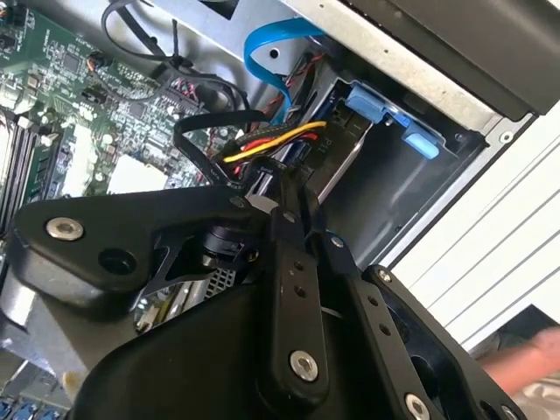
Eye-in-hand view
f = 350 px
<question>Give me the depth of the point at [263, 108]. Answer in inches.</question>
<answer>around 11.6in</answer>
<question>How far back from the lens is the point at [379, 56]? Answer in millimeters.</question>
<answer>around 127mm</answer>
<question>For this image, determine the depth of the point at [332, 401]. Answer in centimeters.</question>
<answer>around 6.7cm</answer>
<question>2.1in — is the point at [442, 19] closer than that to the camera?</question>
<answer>no</answer>
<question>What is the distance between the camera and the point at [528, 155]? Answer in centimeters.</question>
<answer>around 31.7cm</answer>
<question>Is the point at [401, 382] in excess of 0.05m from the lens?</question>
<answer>yes</answer>
